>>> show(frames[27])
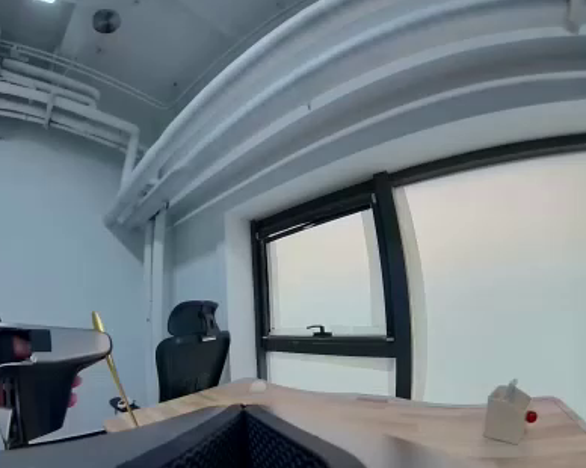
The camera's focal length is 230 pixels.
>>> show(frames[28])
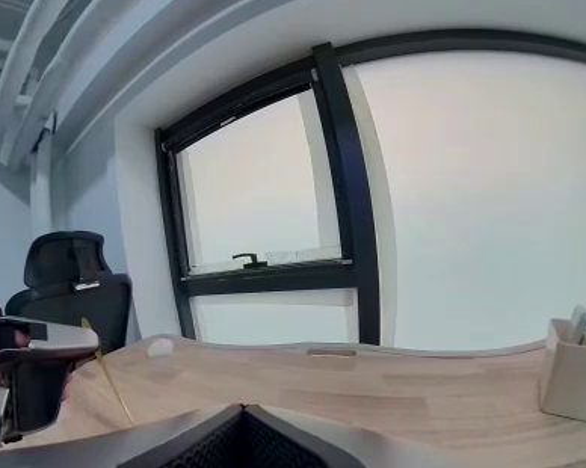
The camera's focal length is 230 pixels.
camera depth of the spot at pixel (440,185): 29.7 in
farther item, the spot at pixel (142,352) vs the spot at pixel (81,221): The spot at pixel (81,221)
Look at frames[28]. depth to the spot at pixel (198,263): 41.9 in
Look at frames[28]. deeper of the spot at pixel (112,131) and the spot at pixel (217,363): The spot at pixel (112,131)
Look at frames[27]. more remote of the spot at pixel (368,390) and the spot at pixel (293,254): The spot at pixel (293,254)
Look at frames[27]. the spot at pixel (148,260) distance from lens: 60.0 in
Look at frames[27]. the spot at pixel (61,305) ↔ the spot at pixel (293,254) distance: 66.4 in
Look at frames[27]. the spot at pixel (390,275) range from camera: 41.4 in
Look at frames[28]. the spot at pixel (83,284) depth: 20.1 in
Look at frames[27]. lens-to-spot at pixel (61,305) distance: 41.3 in
